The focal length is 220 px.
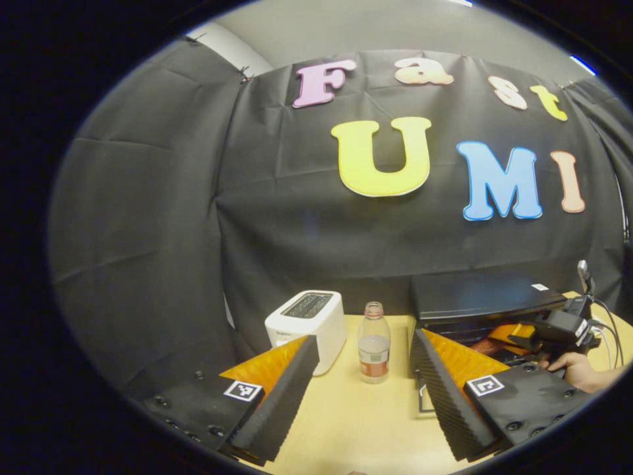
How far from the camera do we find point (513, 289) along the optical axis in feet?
1.00

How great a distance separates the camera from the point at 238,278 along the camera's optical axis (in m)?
0.85

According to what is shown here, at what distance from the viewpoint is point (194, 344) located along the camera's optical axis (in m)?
0.58

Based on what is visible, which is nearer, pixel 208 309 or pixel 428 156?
pixel 428 156

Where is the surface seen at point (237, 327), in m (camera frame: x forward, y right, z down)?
(0.874, -0.400, 0.472)

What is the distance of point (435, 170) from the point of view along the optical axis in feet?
1.93

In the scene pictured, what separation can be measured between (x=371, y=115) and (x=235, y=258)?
2.691ft

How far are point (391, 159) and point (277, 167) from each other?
16.35 inches

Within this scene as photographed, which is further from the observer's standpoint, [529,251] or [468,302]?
[529,251]

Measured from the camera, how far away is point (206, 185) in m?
0.73

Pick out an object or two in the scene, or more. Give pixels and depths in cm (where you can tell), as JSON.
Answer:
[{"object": "wooden table", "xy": [358, 429]}, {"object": "electric oven", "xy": [482, 300], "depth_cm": 30.8}, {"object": "white toaster", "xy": [307, 323], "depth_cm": 40.0}, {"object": "clear bottle", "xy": [374, 343]}]

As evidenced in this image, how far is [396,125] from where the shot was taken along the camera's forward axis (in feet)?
1.99

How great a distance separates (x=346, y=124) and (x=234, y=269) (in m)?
0.78

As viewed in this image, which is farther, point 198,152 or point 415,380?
point 198,152

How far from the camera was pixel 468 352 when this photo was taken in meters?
0.08

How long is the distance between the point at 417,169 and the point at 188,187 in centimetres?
81.0

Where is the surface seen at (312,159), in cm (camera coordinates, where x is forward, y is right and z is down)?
(71.5, -2.5, -31.5)

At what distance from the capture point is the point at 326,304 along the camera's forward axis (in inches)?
19.59
